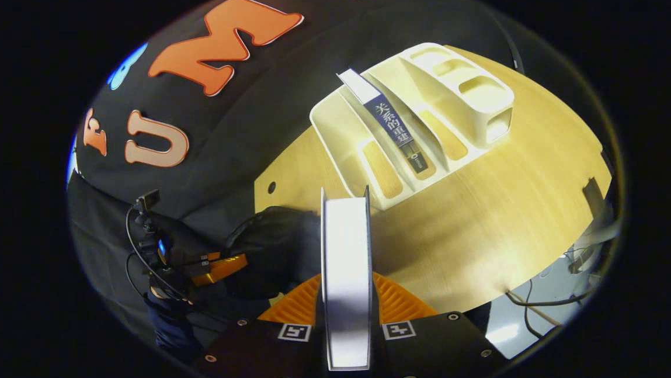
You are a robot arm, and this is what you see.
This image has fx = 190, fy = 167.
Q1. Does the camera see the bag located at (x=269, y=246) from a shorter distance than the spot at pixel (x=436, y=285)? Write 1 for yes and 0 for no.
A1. 0

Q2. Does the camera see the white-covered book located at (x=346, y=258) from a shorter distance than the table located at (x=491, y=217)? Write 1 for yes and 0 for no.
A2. 1

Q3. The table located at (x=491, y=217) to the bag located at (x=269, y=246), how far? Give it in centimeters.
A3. 44.8cm

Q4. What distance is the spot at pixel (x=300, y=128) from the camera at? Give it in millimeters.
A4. 687mm

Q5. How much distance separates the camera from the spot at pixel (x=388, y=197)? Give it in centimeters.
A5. 38.8cm

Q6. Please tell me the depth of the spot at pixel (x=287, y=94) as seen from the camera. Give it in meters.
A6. 0.513m

